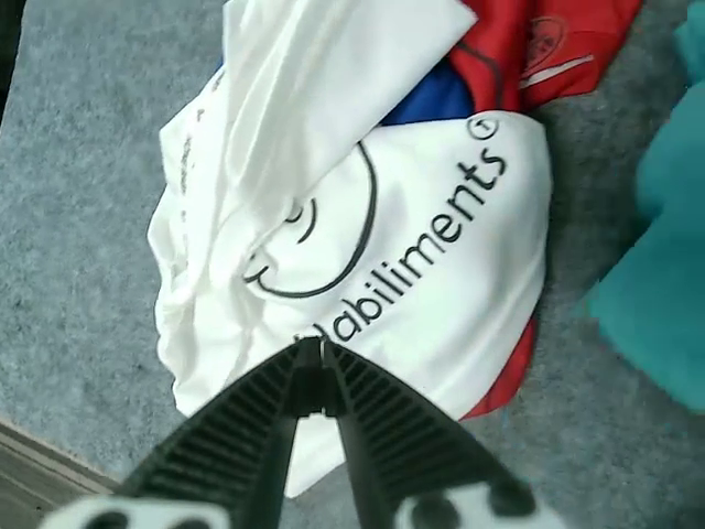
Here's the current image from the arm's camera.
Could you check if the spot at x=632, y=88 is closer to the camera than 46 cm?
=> Yes.
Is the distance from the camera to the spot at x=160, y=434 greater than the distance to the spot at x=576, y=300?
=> Yes.
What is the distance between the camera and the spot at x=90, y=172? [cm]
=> 32.8 cm.
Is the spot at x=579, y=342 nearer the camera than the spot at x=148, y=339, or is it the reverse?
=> The spot at x=579, y=342.
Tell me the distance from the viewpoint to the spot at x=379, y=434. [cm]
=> 9.6 cm.
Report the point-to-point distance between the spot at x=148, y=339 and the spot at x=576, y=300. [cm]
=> 25.2 cm.
